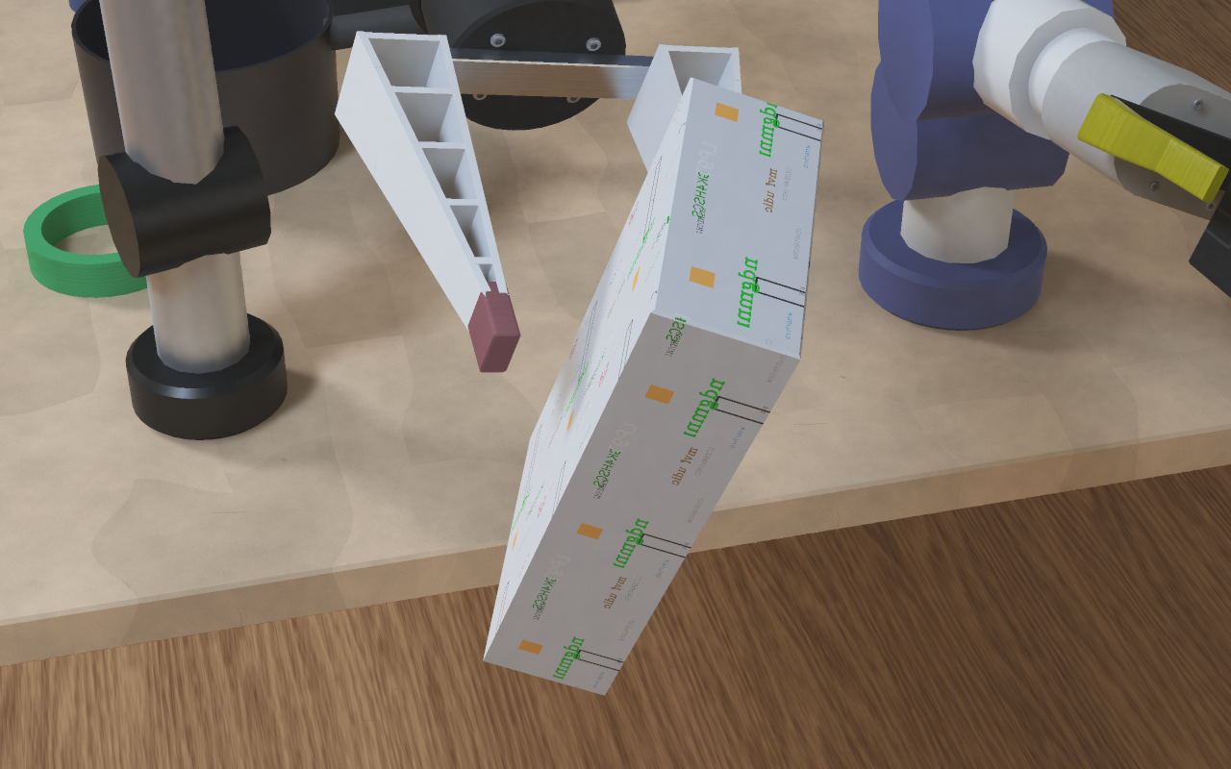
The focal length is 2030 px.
Relative to the camera, is the box at pixel [661, 385] nearer than the spot at [1013, 317]?
=> yes
I'd like the distance from the camera to the spot at [587, 122]. Answer in cm. Use a full sentence.
=> In camera coordinates, the spot at [587, 122] has a depth of 141.5cm.
Checking: how far is the spot at [403, 31] from my camera right now (cm)? Use a full sentence.
=> Seen from the camera, the spot at [403, 31] lies at a depth of 132.3cm.
What distance separates the spot at [480, 201] from the camera (cm)? Use a full sentence.
=> In camera coordinates, the spot at [480, 201] has a depth of 62.0cm.
How far is the spot at [536, 573] located from the spot at [641, 701] (cm)? Use a full sentence.
=> In the real scene, the spot at [536, 573] and the spot at [641, 701] are separated by 124.9cm, point to point.
is the camera less than 100cm away from the spot at [641, 701]
=> no
